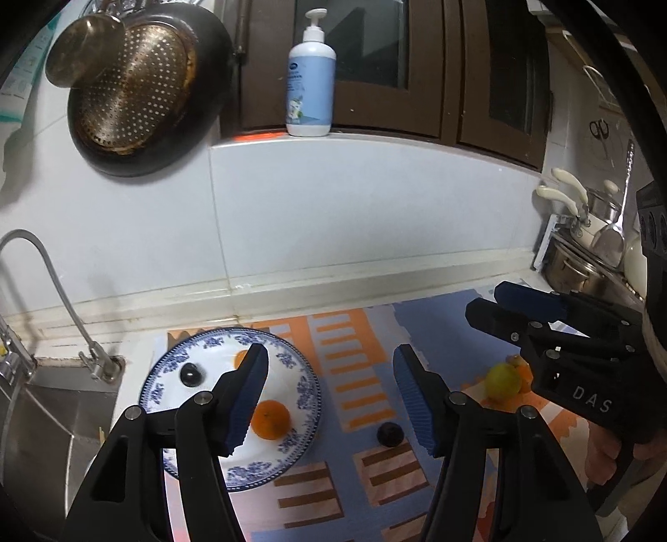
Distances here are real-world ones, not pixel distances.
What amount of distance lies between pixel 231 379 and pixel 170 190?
0.902 feet

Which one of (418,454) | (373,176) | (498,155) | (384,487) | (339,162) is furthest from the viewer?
(498,155)

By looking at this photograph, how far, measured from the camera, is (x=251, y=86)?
10.32 inches

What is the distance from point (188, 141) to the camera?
0.707 feet

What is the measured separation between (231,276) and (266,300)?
6.2cm

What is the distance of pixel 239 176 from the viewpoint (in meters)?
0.274

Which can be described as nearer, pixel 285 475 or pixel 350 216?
pixel 285 475

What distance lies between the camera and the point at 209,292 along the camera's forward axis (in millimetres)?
344

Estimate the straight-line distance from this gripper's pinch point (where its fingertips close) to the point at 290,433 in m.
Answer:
0.148

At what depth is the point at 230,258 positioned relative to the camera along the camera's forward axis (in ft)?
1.091

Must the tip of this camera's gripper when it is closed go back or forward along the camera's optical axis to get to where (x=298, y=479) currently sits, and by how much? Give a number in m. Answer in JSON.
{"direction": "forward", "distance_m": 0.055}

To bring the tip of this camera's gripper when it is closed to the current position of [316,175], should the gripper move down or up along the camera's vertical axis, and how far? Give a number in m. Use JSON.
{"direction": "up", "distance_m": 0.169}

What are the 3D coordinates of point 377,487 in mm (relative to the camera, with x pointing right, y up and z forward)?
(43, -189, 179)

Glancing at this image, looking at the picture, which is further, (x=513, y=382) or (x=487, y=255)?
(x=487, y=255)

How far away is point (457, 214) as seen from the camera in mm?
394

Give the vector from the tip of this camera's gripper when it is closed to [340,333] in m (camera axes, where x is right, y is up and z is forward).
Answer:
(0.014, -0.034, 0.219)

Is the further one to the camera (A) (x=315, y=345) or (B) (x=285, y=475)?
(A) (x=315, y=345)

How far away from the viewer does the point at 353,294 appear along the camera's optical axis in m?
0.406

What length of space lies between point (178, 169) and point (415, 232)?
0.354m

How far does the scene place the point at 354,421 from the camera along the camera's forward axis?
242mm

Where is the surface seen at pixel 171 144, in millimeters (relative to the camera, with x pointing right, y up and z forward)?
(-169, 148, 205)

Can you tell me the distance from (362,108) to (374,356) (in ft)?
1.179

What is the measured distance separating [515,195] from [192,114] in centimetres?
56.5

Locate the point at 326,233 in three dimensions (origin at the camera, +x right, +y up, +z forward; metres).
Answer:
(-0.006, 0.069, 0.352)

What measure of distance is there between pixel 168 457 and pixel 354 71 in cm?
54.4

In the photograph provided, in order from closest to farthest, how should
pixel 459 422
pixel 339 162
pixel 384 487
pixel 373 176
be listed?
1. pixel 459 422
2. pixel 384 487
3. pixel 339 162
4. pixel 373 176

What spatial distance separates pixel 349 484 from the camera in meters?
0.183
